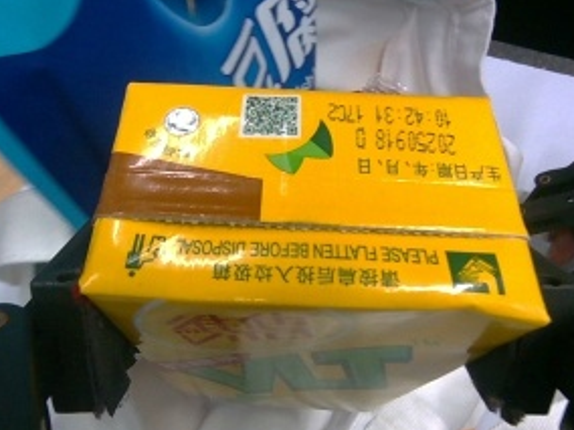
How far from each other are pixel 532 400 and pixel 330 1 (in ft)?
0.825

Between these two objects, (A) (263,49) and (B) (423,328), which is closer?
(B) (423,328)

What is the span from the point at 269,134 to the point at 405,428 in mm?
142

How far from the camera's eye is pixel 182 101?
0.263 feet

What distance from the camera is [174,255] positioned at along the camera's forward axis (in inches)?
2.64

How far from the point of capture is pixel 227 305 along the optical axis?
65mm

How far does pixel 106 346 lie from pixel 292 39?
15.8 centimetres

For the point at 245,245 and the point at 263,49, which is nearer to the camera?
the point at 245,245

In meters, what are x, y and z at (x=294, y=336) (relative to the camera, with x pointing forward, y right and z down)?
(0.076, 0.001, 0.021)

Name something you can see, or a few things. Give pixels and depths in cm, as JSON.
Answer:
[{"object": "white bag", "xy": [411, 31], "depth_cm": 28.4}]

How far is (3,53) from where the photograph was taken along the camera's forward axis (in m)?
0.084

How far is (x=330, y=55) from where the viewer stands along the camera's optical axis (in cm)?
28.4

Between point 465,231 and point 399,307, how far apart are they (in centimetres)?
1.7

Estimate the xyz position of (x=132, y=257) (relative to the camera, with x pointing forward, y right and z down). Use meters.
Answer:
(0.066, -0.024, 0.007)

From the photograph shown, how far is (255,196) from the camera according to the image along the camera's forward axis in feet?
0.238

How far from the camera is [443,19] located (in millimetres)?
261

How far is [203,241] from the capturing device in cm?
6.8

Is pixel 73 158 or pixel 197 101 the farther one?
pixel 73 158
